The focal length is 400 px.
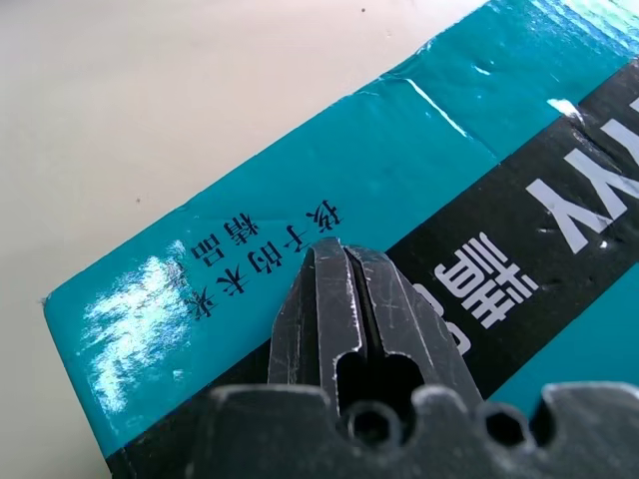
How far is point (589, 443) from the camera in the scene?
50 millimetres

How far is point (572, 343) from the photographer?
0.339 ft

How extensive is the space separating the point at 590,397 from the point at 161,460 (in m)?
0.096

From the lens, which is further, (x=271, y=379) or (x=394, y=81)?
(x=394, y=81)

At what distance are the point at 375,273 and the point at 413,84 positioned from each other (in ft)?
0.303

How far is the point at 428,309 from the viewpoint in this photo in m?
0.072

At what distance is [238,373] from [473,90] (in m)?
0.119

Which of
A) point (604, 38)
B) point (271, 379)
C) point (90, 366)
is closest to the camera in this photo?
point (271, 379)

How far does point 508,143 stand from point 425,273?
0.053 metres

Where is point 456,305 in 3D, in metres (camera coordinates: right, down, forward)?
(0.039, 0.018, 0.109)

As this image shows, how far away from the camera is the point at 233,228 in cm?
12.3

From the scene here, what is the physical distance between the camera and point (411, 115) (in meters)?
0.134

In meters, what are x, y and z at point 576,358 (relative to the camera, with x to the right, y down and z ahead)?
(0.068, 0.031, 0.102)

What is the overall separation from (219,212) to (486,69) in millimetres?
105

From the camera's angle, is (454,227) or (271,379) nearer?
(271,379)

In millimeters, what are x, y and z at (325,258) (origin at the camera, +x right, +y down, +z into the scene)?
(2, 4, 84)

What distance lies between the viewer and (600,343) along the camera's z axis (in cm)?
10.4

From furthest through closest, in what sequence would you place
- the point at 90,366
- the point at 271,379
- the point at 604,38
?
1. the point at 604,38
2. the point at 90,366
3. the point at 271,379

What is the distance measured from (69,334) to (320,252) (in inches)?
3.13

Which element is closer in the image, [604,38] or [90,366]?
[90,366]

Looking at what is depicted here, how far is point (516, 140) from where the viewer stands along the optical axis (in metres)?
0.127

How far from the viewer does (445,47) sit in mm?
148

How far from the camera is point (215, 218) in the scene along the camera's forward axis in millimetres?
125
